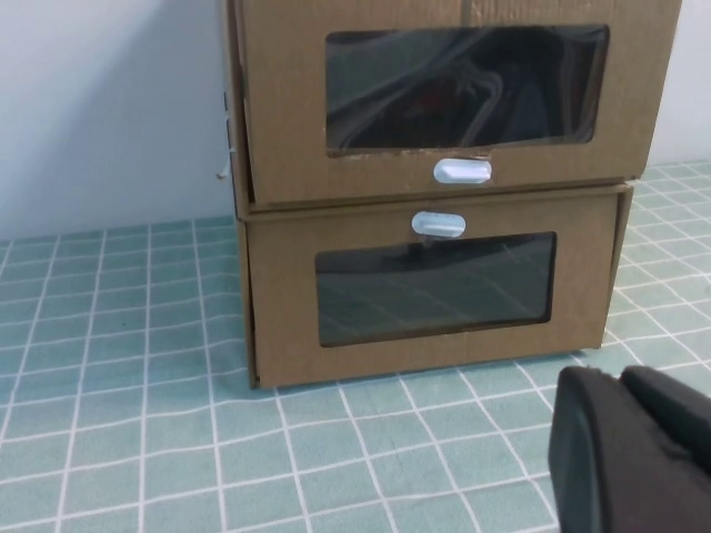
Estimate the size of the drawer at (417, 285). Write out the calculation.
Physical span ≈ 26.6 cm
Edges: (251, 304), (615, 263)
Apparent span = √((615 - 251)² + (304 - 263)²) = 366 px
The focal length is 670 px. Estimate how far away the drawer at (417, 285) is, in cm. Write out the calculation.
Distance = focal length × physical span / apparent span = 670 × 26.6 / 366 = 48.7 cm
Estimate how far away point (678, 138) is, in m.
0.90
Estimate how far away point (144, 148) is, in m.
0.71
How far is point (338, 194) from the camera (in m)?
0.42
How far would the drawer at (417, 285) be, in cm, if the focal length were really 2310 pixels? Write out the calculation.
Distance = focal length × physical span / apparent span = 2310 × 26.6 / 366 = 167.9 cm
